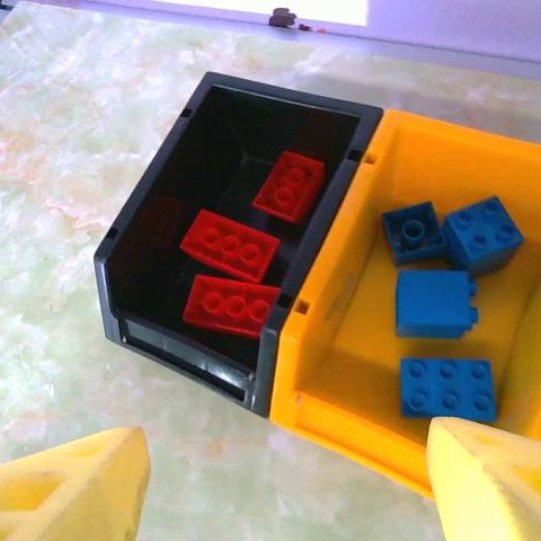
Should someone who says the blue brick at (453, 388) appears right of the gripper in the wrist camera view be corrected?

no

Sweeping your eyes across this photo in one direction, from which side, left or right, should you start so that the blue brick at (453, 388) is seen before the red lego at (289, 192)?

right

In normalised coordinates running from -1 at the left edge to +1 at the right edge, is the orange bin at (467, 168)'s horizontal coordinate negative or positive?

positive

